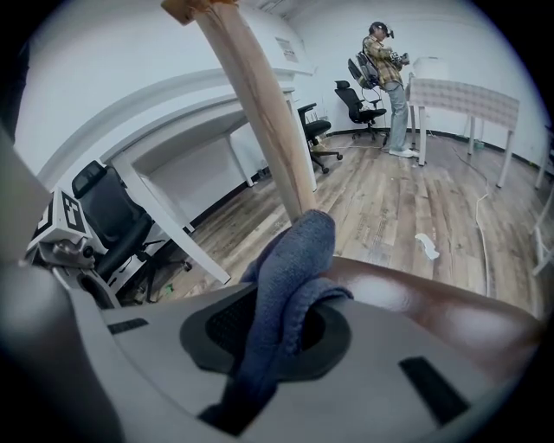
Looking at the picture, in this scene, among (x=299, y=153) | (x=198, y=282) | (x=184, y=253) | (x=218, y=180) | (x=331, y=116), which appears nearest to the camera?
(x=299, y=153)

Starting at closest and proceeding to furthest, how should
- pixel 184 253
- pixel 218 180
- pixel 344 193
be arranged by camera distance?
pixel 344 193 → pixel 184 253 → pixel 218 180

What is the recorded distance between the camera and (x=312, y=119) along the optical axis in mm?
2008

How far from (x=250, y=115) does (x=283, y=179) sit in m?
0.04

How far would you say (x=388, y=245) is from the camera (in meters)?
0.46

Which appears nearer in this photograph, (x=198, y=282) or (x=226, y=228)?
(x=198, y=282)

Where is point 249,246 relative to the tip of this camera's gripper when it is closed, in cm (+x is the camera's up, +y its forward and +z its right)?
(-10.5, 70.7, -12.6)

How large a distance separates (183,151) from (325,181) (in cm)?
128.4

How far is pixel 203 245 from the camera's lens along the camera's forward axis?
3.346ft

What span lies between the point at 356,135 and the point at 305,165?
296.1cm

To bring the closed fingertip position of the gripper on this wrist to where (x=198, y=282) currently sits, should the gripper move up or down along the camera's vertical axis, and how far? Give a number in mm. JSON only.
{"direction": "down", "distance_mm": 330}

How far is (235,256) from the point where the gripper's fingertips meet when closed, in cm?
73.1

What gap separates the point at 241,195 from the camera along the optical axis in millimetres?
1519

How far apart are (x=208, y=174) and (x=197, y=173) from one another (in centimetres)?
11.5

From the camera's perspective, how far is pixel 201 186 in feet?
4.24

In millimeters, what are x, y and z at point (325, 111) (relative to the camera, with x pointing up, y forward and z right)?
(2390, 2216, 1197)

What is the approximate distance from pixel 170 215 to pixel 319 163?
1583 millimetres

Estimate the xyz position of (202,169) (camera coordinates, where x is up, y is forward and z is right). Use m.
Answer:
(0.554, 1.247, -0.718)

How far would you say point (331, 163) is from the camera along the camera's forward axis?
1.31 meters

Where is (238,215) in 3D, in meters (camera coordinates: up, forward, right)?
(0.049, 1.172, -0.294)

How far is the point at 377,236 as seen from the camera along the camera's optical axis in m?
0.52

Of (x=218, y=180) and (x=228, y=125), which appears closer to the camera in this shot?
(x=228, y=125)

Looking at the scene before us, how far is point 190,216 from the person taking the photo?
4.243 feet

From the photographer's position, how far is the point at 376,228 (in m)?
0.55

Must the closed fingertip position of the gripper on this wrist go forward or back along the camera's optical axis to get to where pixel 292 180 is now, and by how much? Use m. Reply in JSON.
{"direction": "back", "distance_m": 0.022}

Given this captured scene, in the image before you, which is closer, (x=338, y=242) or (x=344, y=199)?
(x=338, y=242)

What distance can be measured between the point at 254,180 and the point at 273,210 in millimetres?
881
